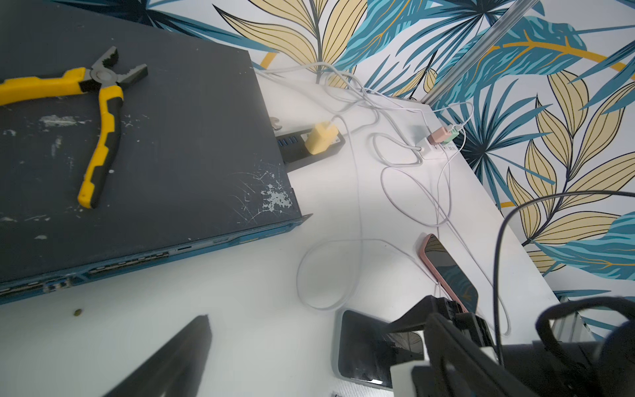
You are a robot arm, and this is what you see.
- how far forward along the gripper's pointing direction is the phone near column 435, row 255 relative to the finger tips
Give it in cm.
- 28.5cm
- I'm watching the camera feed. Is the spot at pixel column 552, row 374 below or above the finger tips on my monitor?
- Below
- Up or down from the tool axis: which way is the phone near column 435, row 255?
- Down
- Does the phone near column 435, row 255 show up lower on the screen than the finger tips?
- No
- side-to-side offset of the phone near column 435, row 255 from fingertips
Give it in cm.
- Right by 23.6cm
